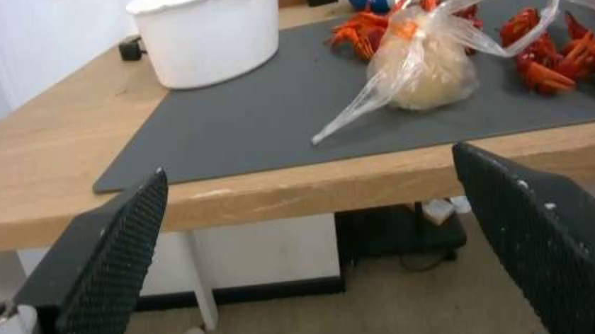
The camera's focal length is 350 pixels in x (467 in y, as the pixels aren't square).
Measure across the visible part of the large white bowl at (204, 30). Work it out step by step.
Real size ≈ 18.6 cm
Edges: (146, 49), (278, 8)
Size in pixels = √((278 - 146)² + (49 - 8)²) = 138 px
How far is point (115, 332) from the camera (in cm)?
8.7
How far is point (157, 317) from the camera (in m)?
1.263
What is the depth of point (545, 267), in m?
0.077
